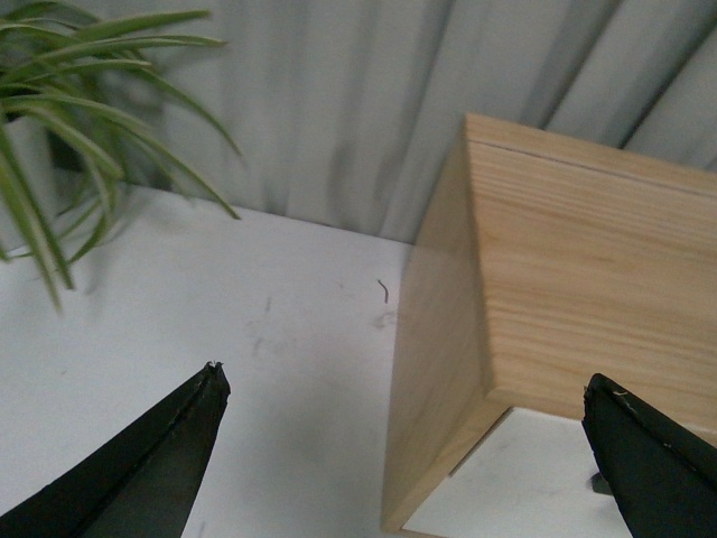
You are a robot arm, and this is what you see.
the spot at (219, 267) distance to camera (mm): 483
the spot at (71, 484) distance from viewpoint (mm): 64
the spot at (361, 437) camera distance (mm): 380
the spot at (370, 460)–the spot at (250, 186) distance (mm): 337
the spot at (579, 229) observed depth (mm): 278
lens-to-spot at (370, 460) distance (mm): 368
closer to viewer the spot at (250, 186) vs the spot at (599, 294): spot at (599, 294)
the spot at (599, 294) distance from the spot at (361, 437) (mm): 231
